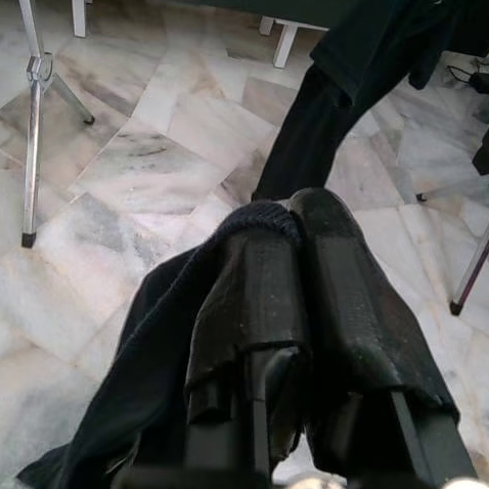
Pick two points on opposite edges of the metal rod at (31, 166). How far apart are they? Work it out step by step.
Physical span ~ 33.9 cm
Edges: (27, 247), (37, 80)
Apparent span = sqrt((37 - 27)**2 + (247 - 80)**2) = 167 px
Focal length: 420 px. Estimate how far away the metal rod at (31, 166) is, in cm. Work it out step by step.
Depth = focal length * physical span / apparent span = 420 * 33.9 / 167 = 85.3 cm
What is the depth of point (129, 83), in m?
1.302
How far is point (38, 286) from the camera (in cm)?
84.6
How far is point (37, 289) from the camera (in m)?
0.843
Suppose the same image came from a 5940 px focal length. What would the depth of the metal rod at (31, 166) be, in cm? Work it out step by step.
Depth = focal length * physical span / apparent span = 5940 * 33.9 / 167 = 1205.8 cm
